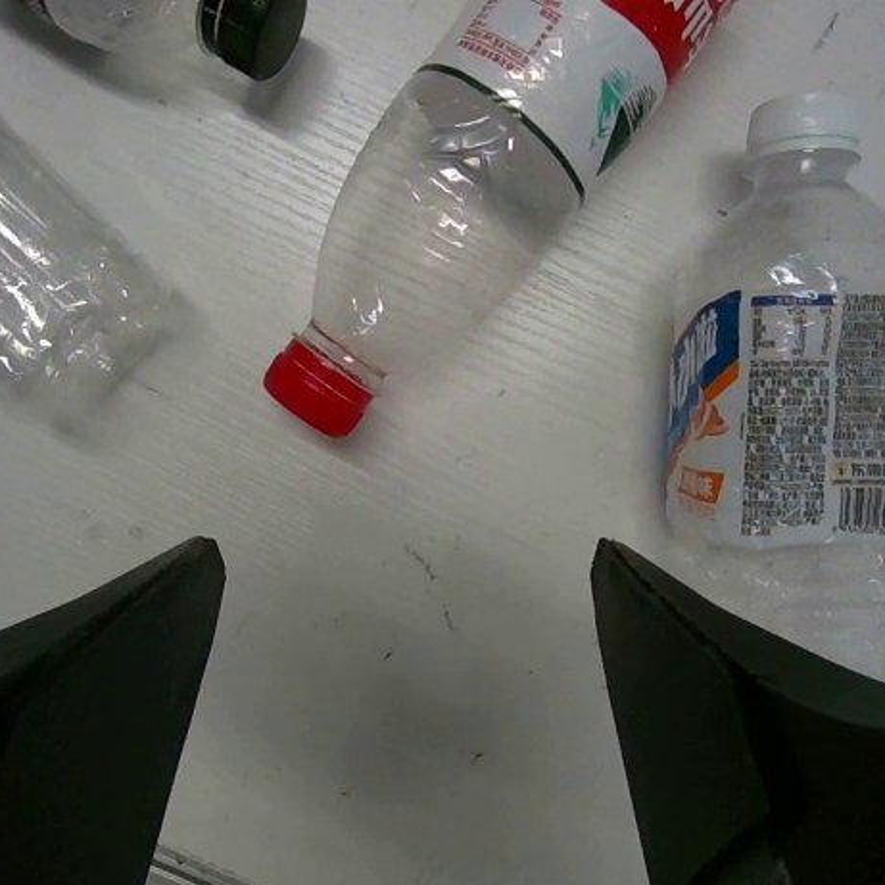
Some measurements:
**Question:** Passing an item from the spot of the red cap at pixel <304, 379> to the spot of the white cap at pixel <807, 119>, which image direction does it move: right or left?
**Answer:** right

**Question:** If this photo were printed on thin paper and viewed through the back against a light, would the white cap at pixel <807, 119> appear to the right or left of the red cap at pixel <304, 379>?
**Answer:** left

